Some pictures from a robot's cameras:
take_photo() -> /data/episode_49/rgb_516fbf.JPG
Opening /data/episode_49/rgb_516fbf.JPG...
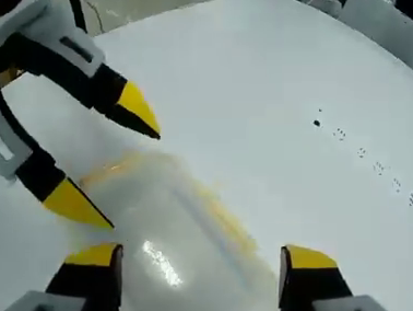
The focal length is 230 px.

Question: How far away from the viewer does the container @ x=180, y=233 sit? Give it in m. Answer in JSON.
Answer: {"result_m": 0.226}

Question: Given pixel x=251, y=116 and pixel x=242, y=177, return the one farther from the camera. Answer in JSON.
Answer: {"result": "pixel x=251, y=116"}

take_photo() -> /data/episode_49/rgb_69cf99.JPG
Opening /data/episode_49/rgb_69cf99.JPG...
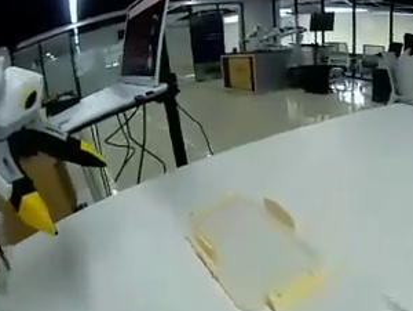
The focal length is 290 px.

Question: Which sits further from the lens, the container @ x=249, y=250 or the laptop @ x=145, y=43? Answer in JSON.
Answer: {"result": "laptop"}

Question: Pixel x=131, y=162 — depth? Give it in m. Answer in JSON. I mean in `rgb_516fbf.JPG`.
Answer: {"result_m": 0.270}

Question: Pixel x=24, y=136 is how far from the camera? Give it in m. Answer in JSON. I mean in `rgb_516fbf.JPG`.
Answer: {"result_m": 0.096}

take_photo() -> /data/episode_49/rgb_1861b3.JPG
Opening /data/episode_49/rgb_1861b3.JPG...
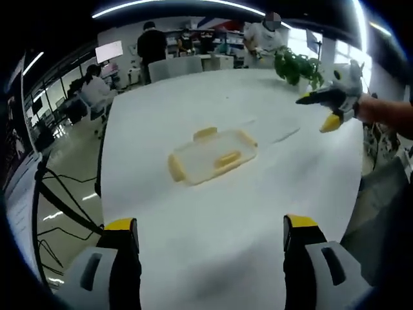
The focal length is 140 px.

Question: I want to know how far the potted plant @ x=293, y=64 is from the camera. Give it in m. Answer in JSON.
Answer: {"result_m": 0.569}

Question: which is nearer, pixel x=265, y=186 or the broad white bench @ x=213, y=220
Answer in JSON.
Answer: {"result": "broad white bench @ x=213, y=220"}

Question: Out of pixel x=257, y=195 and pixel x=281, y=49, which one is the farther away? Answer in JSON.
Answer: {"result": "pixel x=281, y=49"}

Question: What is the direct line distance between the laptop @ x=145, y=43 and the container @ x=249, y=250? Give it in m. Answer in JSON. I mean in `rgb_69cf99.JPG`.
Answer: {"result_m": 0.533}

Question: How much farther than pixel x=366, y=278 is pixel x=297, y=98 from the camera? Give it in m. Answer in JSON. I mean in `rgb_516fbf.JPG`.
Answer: {"result_m": 0.163}

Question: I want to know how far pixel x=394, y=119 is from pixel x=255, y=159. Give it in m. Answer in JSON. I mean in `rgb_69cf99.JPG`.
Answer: {"result_m": 0.481}

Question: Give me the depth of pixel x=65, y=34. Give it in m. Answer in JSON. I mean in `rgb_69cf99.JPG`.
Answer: {"result_m": 5.234}

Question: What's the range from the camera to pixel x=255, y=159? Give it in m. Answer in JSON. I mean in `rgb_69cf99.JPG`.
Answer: {"result_m": 0.553}

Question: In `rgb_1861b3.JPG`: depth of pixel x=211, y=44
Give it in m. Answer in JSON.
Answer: {"result_m": 3.374}

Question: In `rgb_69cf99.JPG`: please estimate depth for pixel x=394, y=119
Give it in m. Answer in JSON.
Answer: {"result_m": 0.707}

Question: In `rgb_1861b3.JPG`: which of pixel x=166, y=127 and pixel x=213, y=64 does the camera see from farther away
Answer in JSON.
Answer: {"result": "pixel x=213, y=64"}

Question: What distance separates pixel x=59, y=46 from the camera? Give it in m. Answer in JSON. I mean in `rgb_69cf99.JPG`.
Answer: {"result_m": 5.269}

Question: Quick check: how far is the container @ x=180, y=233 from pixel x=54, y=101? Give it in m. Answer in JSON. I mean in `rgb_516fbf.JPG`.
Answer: {"result_m": 0.311}

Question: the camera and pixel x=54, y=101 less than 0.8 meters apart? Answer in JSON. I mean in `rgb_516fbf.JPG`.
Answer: {"result": true}

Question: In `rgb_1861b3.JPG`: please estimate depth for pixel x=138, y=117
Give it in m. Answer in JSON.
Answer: {"result_m": 0.448}

